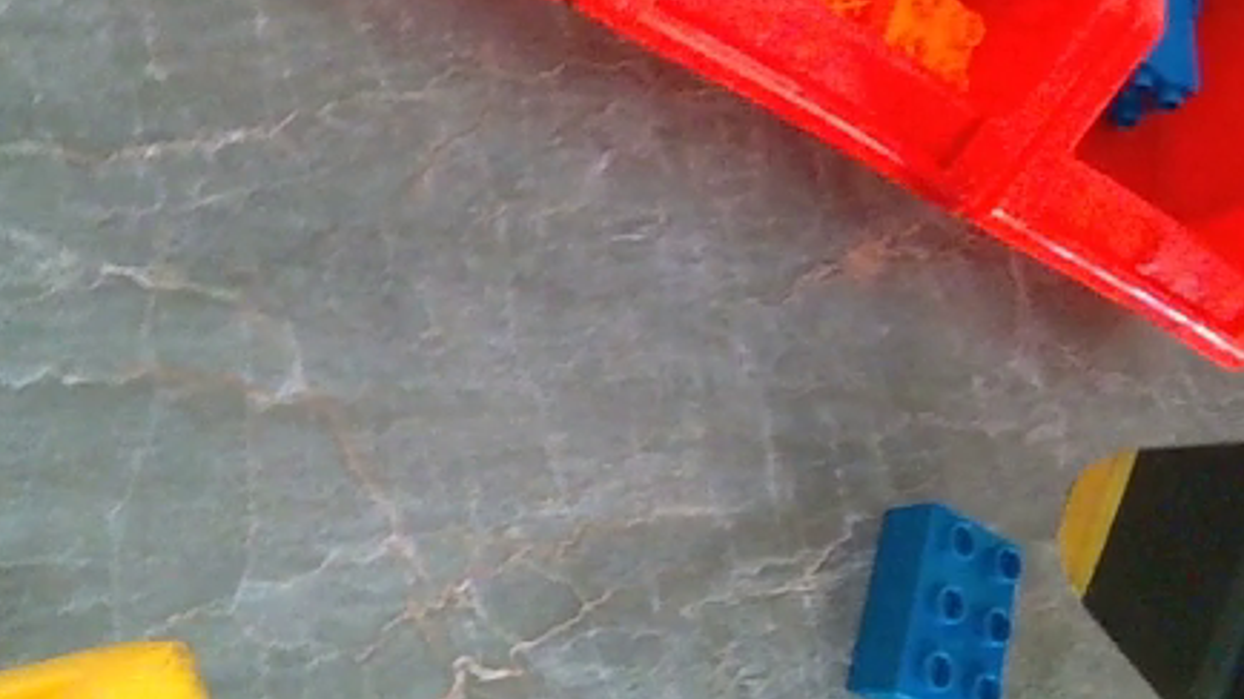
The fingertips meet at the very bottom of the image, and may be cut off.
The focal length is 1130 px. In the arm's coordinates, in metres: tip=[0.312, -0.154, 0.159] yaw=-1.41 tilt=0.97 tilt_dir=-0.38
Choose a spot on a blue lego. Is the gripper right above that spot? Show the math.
Blue lego: at (933, 646)
Where the gripper would land: (288, 682)
Error right in the picture ≈ 0.142 m
Error up in the picture ≈ 0.007 m
Picture right, in the arm's axes = (cos(yaw), sin(yaw)) = (cos(-1.41), sin(-1.41)) = (0.160, -0.987)
Picture up, in the arm's axes = (-sin(yaw), cos(yaw)) = (0.987, 0.160)
Move = error right * picture right + error up * picture up = 0.142 * (0.160, -0.987) + 0.007 * (0.987, 0.160) = (0.030, -0.139) m
Target = tip + move = (0.312, -0.154) + (0.030, -0.139) = (0.342, -0.293) m
Distance to move = sqrt(0.030^2 + (-0.139)^2) = 0.142 m
Lined up (within 0.02 m)? 0.142 >= 0.02, so no
